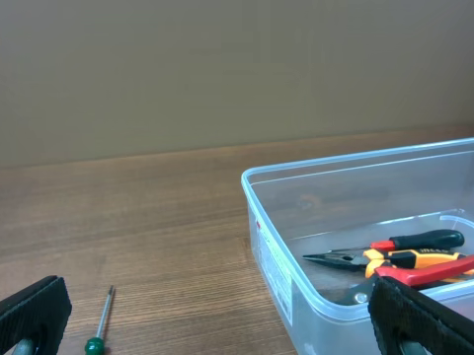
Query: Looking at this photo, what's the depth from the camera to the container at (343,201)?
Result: around 14.6 in
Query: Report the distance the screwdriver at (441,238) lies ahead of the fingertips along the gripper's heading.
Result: around 8.1 in
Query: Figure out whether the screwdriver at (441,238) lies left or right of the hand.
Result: right
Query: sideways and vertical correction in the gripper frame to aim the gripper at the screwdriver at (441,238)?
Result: right 9.3 in, down 5.3 in
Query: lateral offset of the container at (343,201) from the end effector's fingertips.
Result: right 5.5 in
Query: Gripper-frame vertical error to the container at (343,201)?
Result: down 4.6 in
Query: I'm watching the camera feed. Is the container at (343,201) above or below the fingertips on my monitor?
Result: above
